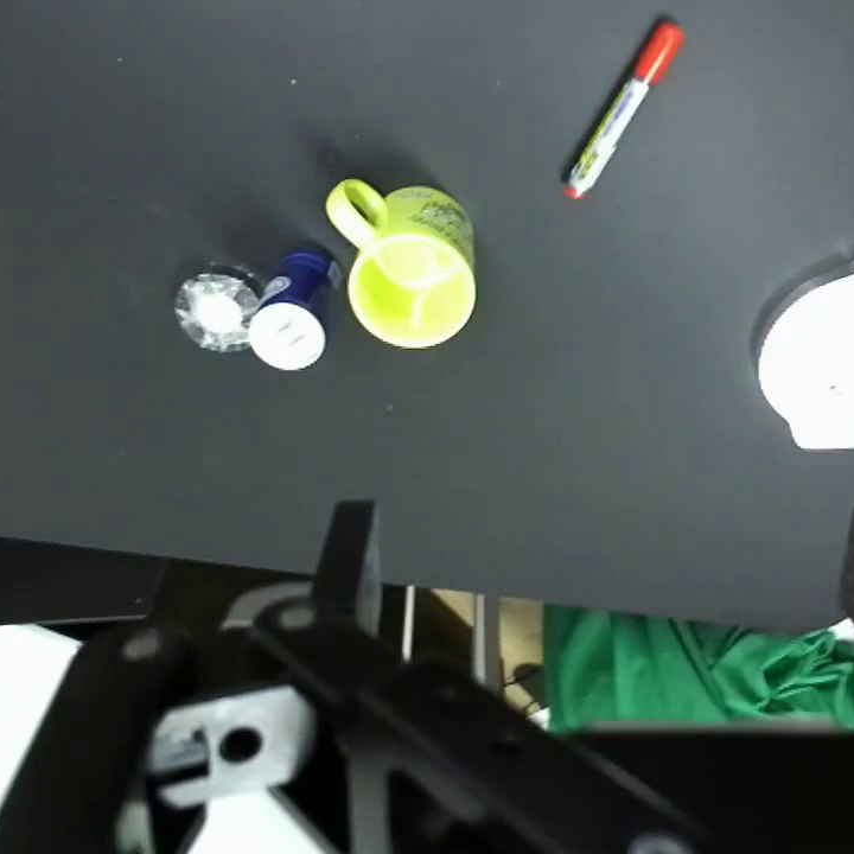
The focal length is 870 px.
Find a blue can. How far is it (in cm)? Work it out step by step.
Position in the image: (288, 336)
Edges: (263, 296), (326, 317)
Apparent size = √((326 − 263)² + (317 − 296)²) = 66 px
Physical size ≈ 4.6 cm
Depth = focal length × physical size / apparent size = 870 × 4.6 / 66 = 60.6 cm
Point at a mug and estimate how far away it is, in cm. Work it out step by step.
Position in the image: (405, 227)
Edges: (398, 190), (404, 347)
Apparent size = √((404 − 398)² + (347 − 190)²) = 157 px
Physical size ≈ 11.8 cm
Depth = focal length × physical size / apparent size = 870 × 11.8 / 157 = 65.4 cm
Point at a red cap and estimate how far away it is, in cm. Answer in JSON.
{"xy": [668, 37], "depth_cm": 58.8}
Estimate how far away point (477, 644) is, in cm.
122.6
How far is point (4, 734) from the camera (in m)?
1.348
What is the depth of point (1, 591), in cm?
116.8
